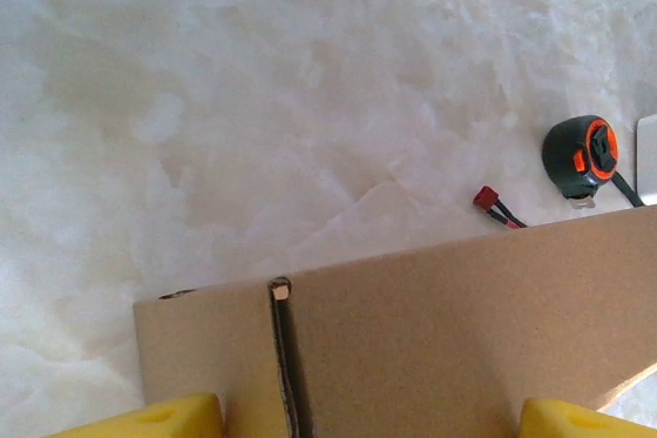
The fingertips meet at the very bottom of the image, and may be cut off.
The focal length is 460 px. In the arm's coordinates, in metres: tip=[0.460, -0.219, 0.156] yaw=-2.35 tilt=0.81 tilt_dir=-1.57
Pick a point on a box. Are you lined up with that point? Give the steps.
Box: at (373, 381)
Where the gripper would land, going straight down: (371, 419)
Error right in the image ≈ -0.011 m
Error up in the image ≈ 0.012 m
Image right, in the arm's axes = (cos(yaw), sin(yaw)) = (cos(-2.35), sin(-2.35)) = (-0.703, -0.711)
Image up, in the arm's axes = (-sin(yaw), cos(yaw)) = (0.711, -0.703)
Move = error right · image right + error up · image up = -0.011 · (-0.703, -0.711) + 0.012 · (0.711, -0.703) = (0.016, -0.001) m
New position = tip + move = (0.460, -0.219) + (0.016, -0.001) = (0.476, -0.220) m
Length of the move = √(0.016² + (-0.001)²) = 0.016 m
Lined up (within 0.02 m)? 0.016 < 0.02, so yes
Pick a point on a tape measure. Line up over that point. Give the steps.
Tape measure: at (580, 147)
Where the gripper would land, going straight down: (371, 419)
Error right in the image ≈ 0.255 m
Error up in the image ≈ 0.129 m
Image right, in the arm's axes = (cos(yaw), sin(yaw)) = (cos(-2.35), sin(-2.35)) = (-0.703, -0.711)
Image up, in the arm's axes = (-sin(yaw), cos(yaw)) = (0.711, -0.703)
Move = error right · image right + error up · image up = 0.255 · (-0.703, -0.711) + 0.129 · (0.711, -0.703) = (-0.088, -0.272) m
New position = tip + move = (0.460, -0.219) + (-0.088, -0.272) = (0.372, -0.491) m
Length of the move = √((-0.088)² + (-0.272)²) = 0.286 m
Lined up to begin with (within 0.02 m)? 0.286 ≥ 0.02, so no
